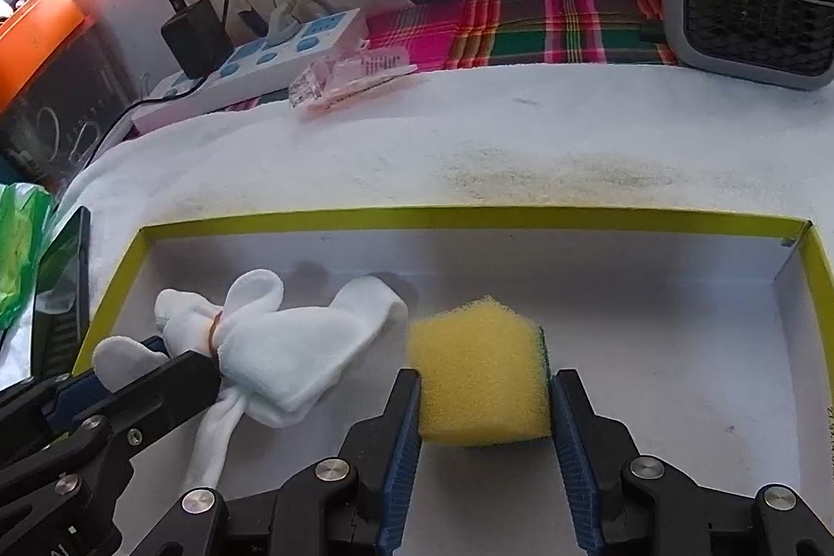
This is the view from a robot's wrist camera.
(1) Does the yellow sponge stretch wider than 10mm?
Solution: yes
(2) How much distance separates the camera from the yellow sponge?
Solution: 108mm
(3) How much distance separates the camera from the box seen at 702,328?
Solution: 134mm
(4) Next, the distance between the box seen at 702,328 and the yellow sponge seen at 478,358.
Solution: 77mm
